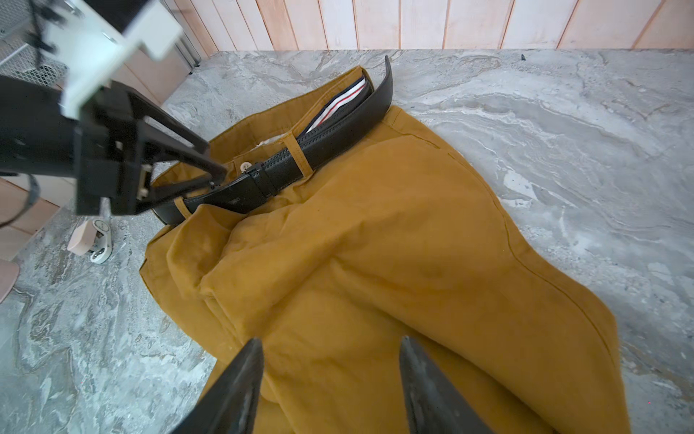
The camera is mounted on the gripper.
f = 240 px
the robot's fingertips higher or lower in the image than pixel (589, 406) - Higher.
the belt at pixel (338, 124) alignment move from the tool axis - 0.3 centimetres right, 5.1 centimetres up.
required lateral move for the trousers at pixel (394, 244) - Right.
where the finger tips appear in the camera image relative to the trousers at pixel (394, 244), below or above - Below.
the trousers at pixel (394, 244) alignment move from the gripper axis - 5.0 centimetres right, 2.4 centimetres down.
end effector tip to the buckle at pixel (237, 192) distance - 22.5 centimetres.
